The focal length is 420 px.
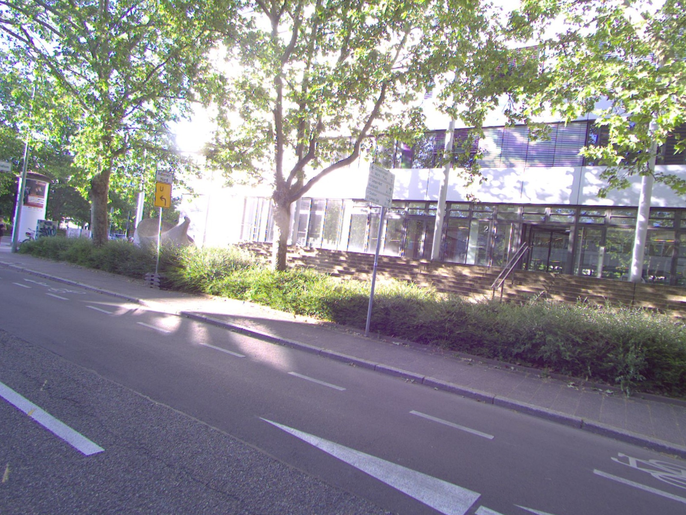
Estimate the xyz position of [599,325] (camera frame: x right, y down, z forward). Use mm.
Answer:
(4766, 1208, 7561)

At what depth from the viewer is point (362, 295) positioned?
1015 centimetres

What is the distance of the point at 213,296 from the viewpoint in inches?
491

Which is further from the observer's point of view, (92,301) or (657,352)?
(92,301)

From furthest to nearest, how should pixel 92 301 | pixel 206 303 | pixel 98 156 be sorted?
pixel 98 156 → pixel 206 303 → pixel 92 301

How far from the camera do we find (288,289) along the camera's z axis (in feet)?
36.8

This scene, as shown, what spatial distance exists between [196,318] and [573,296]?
1167 cm

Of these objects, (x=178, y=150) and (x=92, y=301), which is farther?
(x=178, y=150)

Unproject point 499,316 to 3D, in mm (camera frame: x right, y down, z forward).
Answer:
(3242, 1184, 8554)

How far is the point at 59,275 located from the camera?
14603 mm

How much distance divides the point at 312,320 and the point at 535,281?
9.05 m

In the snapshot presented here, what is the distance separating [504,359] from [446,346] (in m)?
1.15

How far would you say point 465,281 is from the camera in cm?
1582

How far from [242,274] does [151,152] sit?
9433 mm

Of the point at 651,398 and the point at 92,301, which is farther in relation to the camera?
the point at 92,301

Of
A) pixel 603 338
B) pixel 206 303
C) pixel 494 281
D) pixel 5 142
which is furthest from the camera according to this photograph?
pixel 5 142

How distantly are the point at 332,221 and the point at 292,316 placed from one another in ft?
87.3

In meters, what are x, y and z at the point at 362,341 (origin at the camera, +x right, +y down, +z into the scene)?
(0.41, 1.68, 8.74)

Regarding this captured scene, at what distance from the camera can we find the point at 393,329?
9141 millimetres

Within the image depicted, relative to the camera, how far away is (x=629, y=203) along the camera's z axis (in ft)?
57.1

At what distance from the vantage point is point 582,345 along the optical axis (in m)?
7.23

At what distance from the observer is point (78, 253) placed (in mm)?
17289

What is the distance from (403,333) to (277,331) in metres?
2.67
